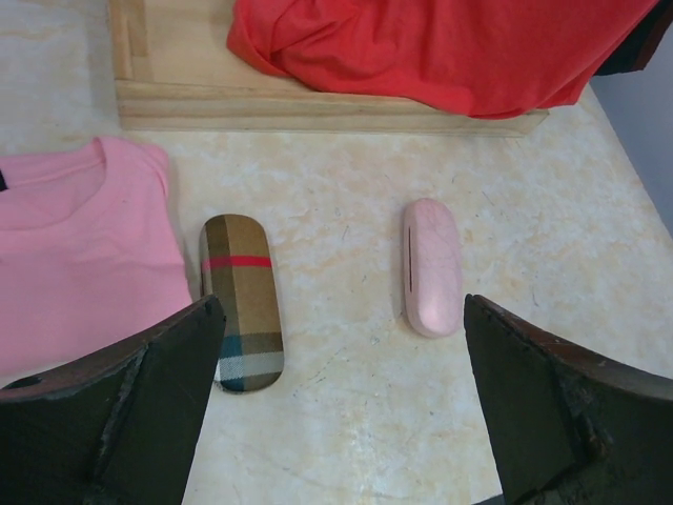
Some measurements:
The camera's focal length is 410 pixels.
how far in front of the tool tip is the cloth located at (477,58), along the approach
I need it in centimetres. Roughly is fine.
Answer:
Around 41 cm.
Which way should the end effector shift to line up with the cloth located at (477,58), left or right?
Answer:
Right.
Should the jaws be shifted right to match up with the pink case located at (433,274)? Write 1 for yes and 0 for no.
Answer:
1
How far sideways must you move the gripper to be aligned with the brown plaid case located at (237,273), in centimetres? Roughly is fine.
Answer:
9 cm to the left.
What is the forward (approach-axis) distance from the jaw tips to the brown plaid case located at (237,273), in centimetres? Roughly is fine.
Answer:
Around 13 cm.
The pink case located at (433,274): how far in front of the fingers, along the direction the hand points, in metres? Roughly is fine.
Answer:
Around 0.18 m.
